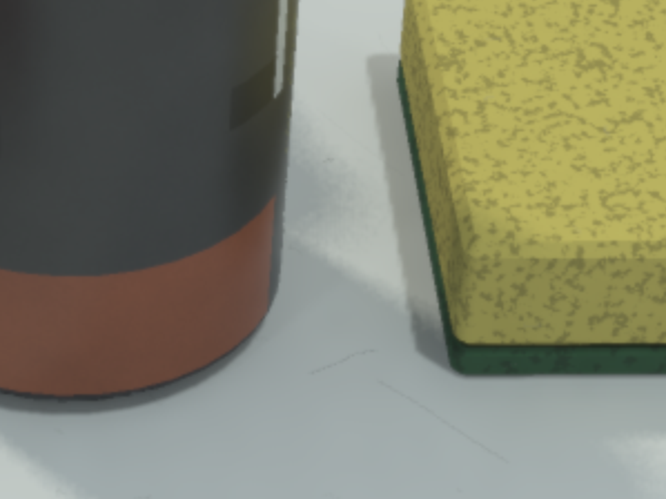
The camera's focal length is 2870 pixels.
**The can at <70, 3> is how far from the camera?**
About 42.4 cm.

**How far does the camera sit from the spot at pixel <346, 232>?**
About 51.8 cm.

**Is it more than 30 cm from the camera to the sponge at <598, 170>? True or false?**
True.

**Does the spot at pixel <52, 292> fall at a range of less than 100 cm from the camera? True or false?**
True.

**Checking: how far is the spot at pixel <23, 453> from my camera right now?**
About 46.6 cm.

